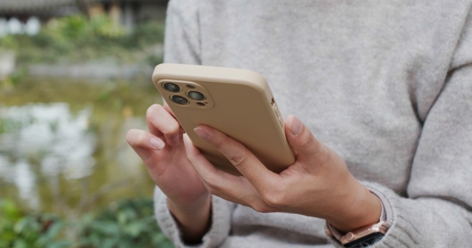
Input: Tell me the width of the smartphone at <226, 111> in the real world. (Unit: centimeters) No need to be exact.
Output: About 7 centimetres.
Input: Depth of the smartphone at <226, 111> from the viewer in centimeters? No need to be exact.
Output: About 50 centimetres.
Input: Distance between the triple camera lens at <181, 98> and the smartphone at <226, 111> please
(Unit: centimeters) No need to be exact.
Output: About 3 centimetres.
